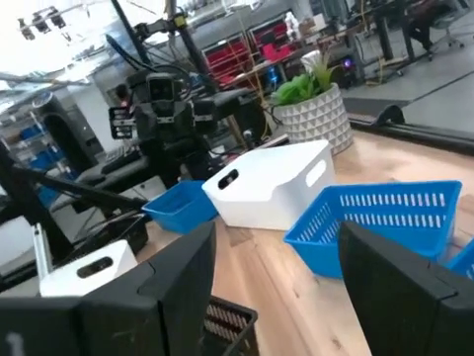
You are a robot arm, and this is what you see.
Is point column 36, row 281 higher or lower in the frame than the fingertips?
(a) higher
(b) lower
b
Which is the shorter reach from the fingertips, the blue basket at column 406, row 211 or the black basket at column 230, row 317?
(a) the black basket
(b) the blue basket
a
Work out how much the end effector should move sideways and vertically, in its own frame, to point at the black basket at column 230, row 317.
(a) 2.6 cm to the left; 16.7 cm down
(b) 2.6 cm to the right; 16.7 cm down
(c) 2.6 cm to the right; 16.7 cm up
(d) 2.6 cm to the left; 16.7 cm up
a
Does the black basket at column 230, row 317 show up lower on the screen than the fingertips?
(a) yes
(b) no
a
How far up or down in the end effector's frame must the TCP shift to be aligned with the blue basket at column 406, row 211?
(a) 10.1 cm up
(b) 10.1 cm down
b
